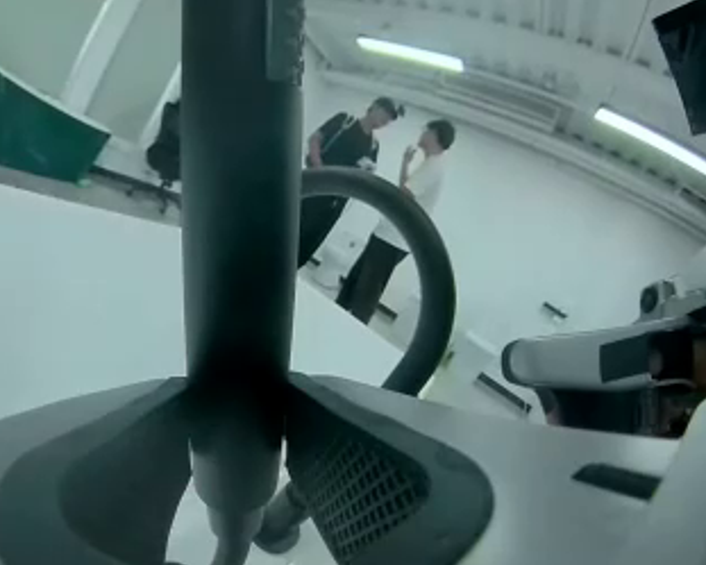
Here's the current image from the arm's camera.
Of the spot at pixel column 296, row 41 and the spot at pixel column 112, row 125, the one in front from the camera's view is the spot at pixel column 296, row 41.
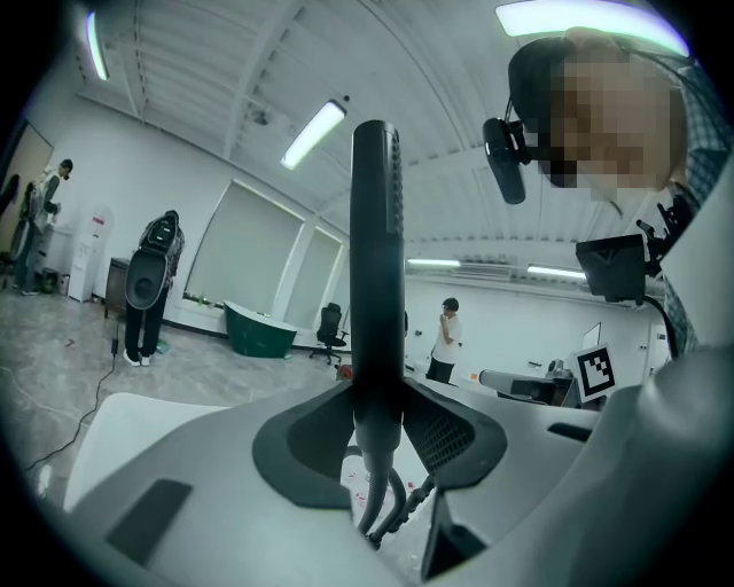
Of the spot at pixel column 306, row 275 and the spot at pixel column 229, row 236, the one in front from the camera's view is the spot at pixel column 229, row 236.
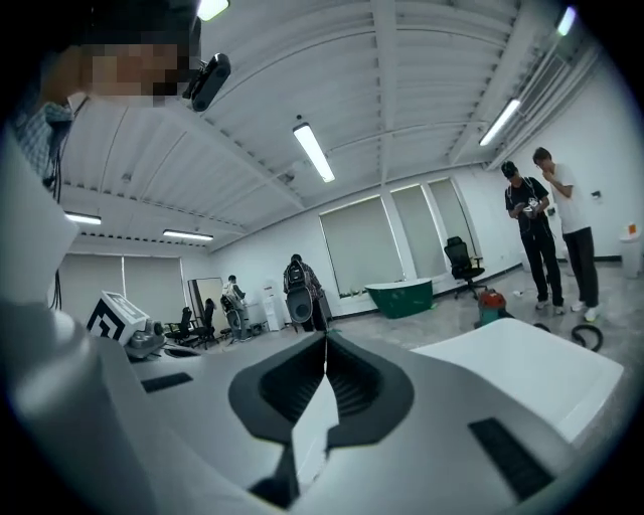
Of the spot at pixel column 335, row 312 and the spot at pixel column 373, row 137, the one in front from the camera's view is the spot at pixel column 373, row 137.
